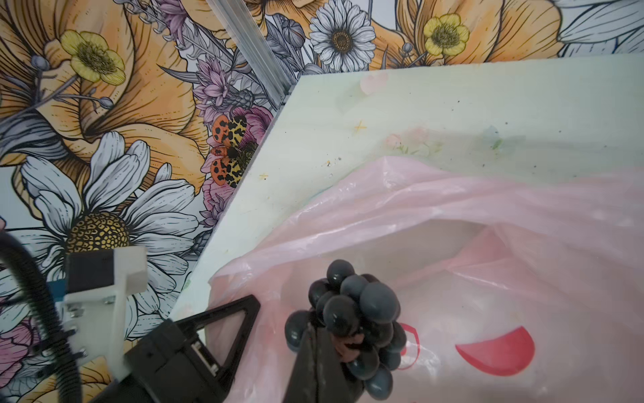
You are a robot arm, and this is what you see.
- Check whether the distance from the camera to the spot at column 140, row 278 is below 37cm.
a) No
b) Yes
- b
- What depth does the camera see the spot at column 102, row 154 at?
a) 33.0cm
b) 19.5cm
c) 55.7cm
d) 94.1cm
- a
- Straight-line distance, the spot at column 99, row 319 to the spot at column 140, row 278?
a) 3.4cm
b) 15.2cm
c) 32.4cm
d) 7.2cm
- a
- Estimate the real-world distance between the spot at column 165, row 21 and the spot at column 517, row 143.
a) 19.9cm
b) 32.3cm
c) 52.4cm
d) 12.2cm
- c
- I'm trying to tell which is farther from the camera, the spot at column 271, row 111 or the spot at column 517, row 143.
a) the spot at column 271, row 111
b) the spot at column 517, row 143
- a
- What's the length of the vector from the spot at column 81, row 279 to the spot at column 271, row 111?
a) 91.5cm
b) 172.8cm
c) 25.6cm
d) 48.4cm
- d
